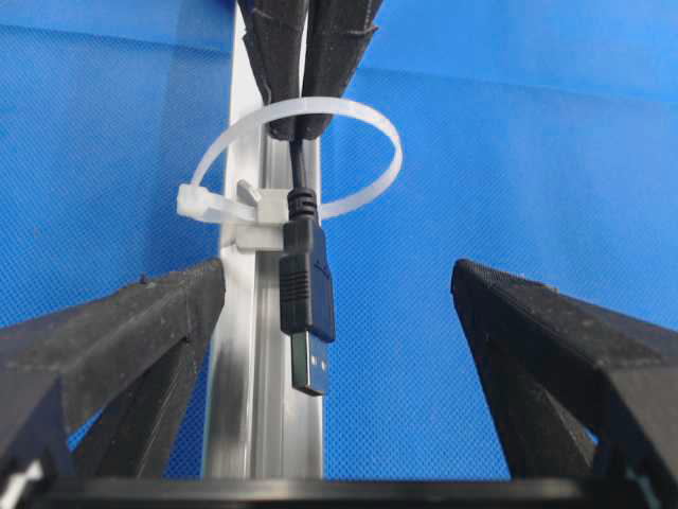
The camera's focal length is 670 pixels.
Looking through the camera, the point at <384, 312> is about 22.0 cm away.
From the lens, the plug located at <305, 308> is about 14.5 cm away.
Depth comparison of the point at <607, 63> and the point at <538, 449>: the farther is the point at <607, 63>.
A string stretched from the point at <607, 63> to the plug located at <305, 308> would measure 22.4 cm.
